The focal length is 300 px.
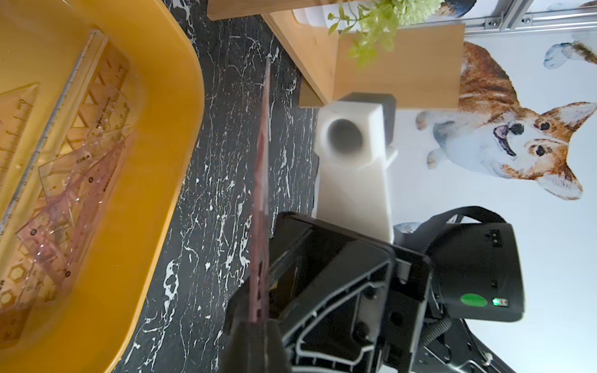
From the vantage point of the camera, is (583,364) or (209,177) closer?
(209,177)

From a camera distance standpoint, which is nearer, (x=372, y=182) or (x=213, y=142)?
(x=372, y=182)

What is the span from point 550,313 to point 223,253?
0.74 meters

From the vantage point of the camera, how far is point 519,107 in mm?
786

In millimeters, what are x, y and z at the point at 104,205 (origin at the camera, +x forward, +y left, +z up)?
(228, 157, -14)

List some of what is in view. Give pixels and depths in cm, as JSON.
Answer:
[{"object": "long straight ruler", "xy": [32, 164], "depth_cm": 17.5}]

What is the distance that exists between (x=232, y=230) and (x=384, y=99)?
32.1cm

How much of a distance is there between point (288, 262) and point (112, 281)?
0.14 meters

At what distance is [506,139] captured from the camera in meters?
0.79

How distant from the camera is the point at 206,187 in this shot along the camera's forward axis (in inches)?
14.74

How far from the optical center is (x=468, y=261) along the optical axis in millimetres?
246

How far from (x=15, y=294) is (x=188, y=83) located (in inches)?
7.18

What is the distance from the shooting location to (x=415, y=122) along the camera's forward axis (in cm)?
85.1

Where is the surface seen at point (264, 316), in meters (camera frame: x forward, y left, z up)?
(0.102, 0.012, -0.040)

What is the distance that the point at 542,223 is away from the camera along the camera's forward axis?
76.3cm

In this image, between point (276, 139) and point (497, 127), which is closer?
point (276, 139)

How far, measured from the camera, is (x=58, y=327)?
0.656 feet

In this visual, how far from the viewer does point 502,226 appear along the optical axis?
24.5 cm
